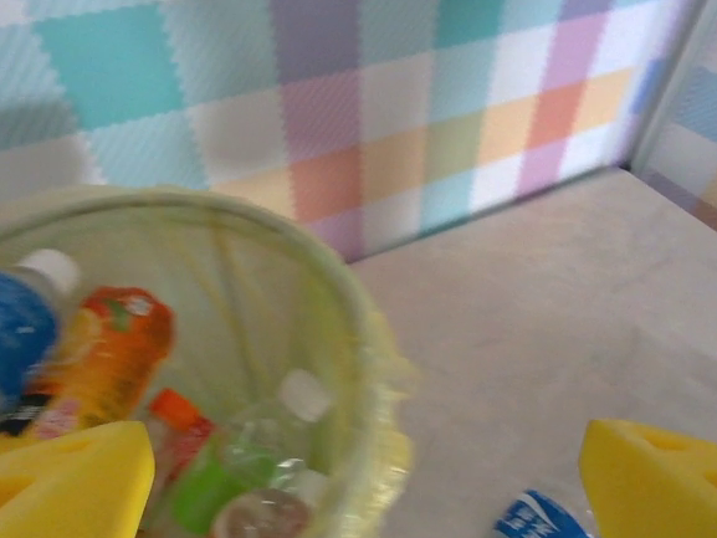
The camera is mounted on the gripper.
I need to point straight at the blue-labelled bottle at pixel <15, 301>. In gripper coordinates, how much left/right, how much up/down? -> left by 17.2 centimeters / down by 5.0 centimeters
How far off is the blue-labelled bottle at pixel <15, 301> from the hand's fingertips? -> approx. 22.7 centimeters
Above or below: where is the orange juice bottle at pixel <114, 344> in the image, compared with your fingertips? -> above
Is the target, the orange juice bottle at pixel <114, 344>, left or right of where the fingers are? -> left
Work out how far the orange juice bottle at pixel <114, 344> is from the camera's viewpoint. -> approx. 28.3 centimeters
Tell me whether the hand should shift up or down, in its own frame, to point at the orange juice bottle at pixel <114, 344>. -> down
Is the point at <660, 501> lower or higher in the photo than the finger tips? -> lower
